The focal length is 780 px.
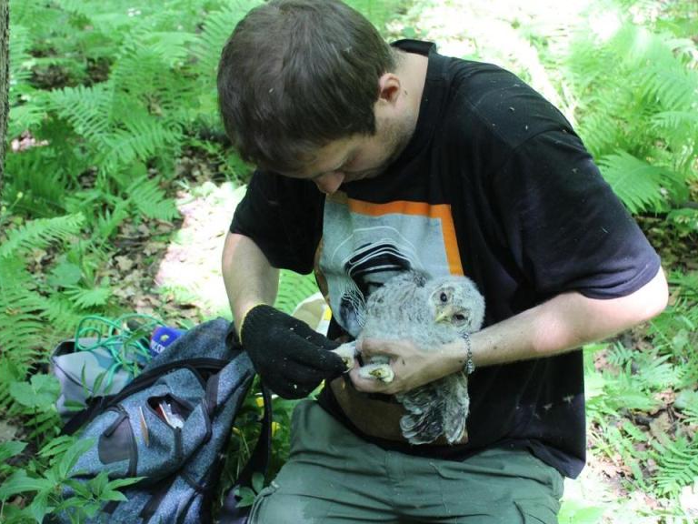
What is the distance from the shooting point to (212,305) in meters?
4.24

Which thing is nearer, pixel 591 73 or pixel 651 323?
pixel 651 323

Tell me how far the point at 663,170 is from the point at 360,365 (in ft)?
8.93

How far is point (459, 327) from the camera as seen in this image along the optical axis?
7.03 feet

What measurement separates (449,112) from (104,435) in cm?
164

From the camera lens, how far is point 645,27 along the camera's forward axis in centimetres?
526

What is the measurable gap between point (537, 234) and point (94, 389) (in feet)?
6.65

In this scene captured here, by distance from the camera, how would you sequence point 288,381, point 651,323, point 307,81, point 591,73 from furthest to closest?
point 591,73 → point 651,323 → point 288,381 → point 307,81

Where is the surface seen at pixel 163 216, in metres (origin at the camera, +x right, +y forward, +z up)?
(-1.15, 4.85, 0.28)

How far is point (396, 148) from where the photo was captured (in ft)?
7.06

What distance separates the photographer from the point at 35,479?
2.40m

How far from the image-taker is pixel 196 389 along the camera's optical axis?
296 centimetres

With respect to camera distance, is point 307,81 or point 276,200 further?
point 276,200

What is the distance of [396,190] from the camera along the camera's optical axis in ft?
7.28

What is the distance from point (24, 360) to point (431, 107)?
250cm

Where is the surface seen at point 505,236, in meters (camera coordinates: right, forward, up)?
(0.43, 2.13, 0.07)

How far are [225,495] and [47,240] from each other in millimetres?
2225

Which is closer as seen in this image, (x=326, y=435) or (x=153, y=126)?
(x=326, y=435)

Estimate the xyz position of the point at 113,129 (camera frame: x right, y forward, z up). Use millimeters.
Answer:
(-1554, 5173, 871)

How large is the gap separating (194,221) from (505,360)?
126 inches

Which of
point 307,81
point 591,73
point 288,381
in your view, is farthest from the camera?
point 591,73

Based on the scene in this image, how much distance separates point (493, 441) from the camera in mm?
2370

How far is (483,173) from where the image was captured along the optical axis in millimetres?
2087
